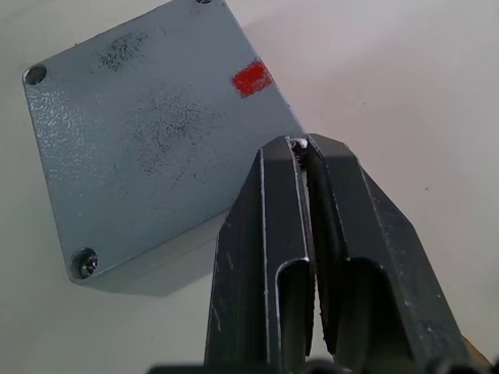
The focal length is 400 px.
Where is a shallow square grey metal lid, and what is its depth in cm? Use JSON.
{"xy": [155, 113], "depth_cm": 11.5}
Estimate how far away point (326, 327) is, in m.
0.070
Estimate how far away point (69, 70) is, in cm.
12.8
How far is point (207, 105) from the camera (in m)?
0.114
